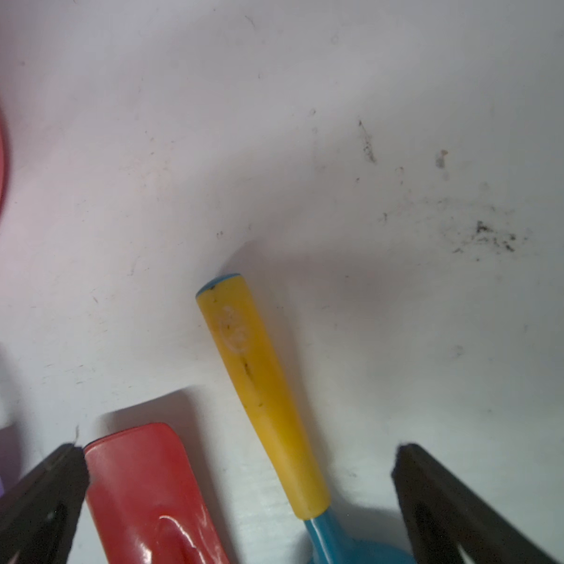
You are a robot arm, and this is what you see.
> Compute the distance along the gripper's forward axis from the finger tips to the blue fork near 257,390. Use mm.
Approximately 40 mm.
